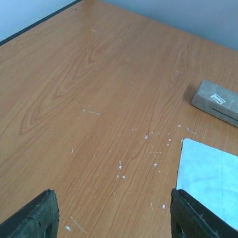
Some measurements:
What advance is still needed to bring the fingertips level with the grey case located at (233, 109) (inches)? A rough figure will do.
13 in.
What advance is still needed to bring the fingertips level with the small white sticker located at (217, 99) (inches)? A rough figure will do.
14 in.
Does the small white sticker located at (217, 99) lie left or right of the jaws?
Right.
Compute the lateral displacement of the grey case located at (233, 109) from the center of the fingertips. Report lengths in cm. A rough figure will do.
Right 24 cm.
